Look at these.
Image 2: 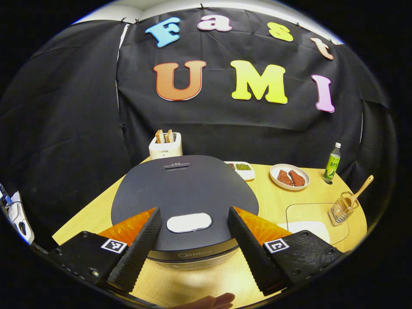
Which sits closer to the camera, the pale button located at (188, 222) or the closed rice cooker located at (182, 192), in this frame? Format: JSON {"result": "pale button"}
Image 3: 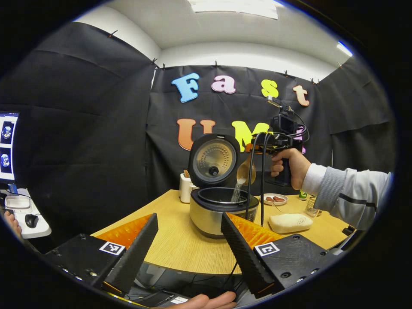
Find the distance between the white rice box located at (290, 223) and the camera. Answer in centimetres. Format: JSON {"result_cm": 35.0}
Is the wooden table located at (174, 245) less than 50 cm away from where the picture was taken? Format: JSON {"result": true}
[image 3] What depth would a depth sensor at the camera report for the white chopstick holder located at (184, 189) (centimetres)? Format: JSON {"result_cm": 68.6}
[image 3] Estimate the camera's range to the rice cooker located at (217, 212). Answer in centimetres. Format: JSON {"result_cm": 34.2}
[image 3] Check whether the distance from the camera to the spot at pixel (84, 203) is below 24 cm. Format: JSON {"result": false}
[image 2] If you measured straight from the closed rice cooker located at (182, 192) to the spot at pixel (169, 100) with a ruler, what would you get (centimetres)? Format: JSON {"result_cm": 65.4}
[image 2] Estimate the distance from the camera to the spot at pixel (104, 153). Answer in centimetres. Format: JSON {"result_cm": 66.4}
